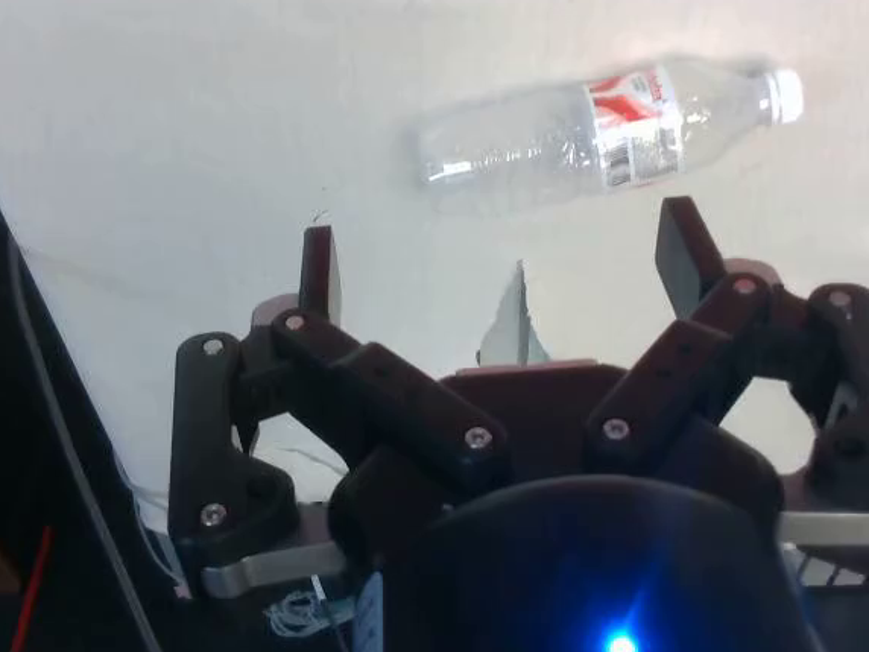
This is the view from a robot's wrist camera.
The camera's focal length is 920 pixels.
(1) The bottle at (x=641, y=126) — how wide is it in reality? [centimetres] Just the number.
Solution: 6.9
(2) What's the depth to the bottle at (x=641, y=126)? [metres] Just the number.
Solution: 0.544
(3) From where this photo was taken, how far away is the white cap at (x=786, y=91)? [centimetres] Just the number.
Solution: 54.5
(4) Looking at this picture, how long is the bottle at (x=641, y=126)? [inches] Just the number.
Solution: 8.9
